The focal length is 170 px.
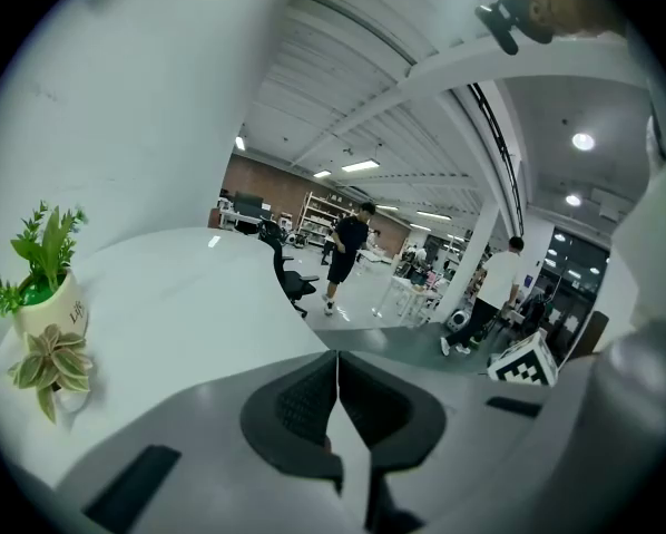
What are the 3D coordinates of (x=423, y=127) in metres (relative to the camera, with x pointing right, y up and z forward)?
(1.188, 1.852, 1.685)

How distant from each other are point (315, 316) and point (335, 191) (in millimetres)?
4057

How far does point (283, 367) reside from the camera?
0.262ft

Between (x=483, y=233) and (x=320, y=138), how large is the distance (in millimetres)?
3594

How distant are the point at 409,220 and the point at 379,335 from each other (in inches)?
154.70

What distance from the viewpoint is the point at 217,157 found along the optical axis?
1.090 m

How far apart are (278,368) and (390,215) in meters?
5.331

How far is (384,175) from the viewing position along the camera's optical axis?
151.50 inches

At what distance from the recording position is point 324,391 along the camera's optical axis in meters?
0.088

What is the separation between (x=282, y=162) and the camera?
14.541ft

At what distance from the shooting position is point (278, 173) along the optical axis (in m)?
4.547

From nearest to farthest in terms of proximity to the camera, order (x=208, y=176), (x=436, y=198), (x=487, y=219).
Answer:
(x=208, y=176) → (x=487, y=219) → (x=436, y=198)

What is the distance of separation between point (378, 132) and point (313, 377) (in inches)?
124.78

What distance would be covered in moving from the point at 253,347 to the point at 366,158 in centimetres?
405.4

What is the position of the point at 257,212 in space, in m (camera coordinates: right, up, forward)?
(-1.662, 1.210, 3.459)

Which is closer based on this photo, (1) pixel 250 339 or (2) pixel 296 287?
(1) pixel 250 339

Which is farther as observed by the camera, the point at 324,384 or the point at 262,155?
the point at 262,155

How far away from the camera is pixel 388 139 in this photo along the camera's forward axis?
233.7cm

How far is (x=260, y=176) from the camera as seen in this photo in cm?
448.2

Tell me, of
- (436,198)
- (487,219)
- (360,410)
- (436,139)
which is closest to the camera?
(360,410)

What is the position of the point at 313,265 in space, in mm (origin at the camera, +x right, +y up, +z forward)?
(-488, 28, 4167)

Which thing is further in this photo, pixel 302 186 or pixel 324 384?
pixel 302 186

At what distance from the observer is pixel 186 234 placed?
0.537 metres
